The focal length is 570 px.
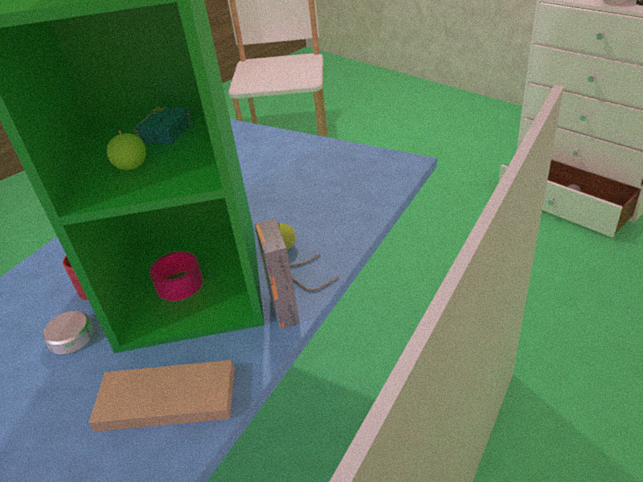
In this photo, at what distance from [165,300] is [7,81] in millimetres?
501

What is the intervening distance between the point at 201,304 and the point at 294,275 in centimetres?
19.5

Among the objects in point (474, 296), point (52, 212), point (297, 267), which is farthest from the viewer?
point (297, 267)

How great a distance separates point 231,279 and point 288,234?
15.5 cm

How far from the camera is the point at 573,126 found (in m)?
2.311

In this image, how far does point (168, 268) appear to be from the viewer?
1166 mm

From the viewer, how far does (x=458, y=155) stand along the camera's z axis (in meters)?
2.880

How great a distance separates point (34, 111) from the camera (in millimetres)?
836

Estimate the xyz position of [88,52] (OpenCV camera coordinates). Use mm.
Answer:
(-415, -335, 1013)

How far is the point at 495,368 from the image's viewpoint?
4.528 feet

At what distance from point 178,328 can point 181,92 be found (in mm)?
445

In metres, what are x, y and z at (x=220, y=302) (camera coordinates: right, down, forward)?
(-0.195, 0.119, 1.101)

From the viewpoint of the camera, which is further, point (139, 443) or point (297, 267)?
point (297, 267)

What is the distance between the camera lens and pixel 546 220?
7.894 ft

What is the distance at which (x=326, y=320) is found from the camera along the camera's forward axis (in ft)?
6.822

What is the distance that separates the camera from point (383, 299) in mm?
2135

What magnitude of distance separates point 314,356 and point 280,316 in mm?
958

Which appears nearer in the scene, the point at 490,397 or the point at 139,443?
the point at 139,443

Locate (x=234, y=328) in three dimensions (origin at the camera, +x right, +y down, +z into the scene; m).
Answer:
(-0.162, 0.163, 1.057)

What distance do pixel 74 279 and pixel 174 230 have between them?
9.28 inches

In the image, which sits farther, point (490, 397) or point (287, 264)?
point (490, 397)

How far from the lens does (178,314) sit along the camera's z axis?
1.087m

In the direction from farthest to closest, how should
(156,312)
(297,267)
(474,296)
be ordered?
1. (297,267)
2. (156,312)
3. (474,296)
